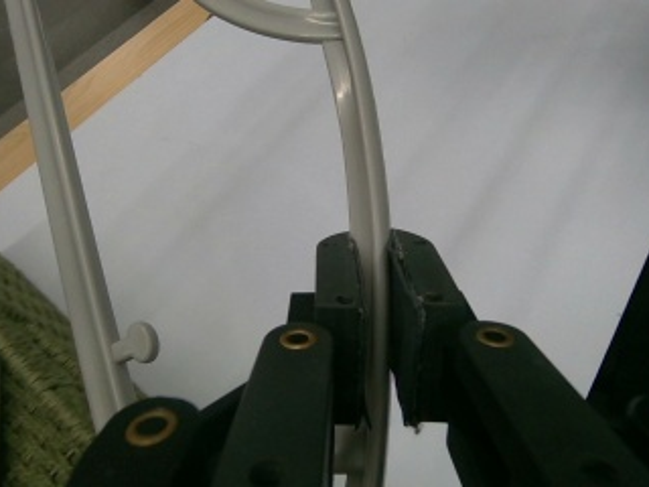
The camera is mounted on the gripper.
### Using depth, how far is the surface at (3, 41) from the surface at (205, 356) (centimeters)?
190.0 centimetres

### For my depth test, please say which of the surface at (3, 41) and the surface at (546, 114) is the farther object.
the surface at (3, 41)

### From where this photo was taken, how far away is the surface at (299, 262) (centimeters)?
33.8 centimetres

### Estimate the camera's range to the surface at (435, 108). Report lengths in centimeters.
40.4 centimetres

### Depth to the surface at (205, 356), please. Report lengths in centimeters.
30.9 centimetres

### please estimate depth for the surface at (609, 244)
Report lengths in centimeters.
31.6 centimetres

### At what distance from the camera does the surface at (579, 240) appear (centimeters)?
32.0 centimetres

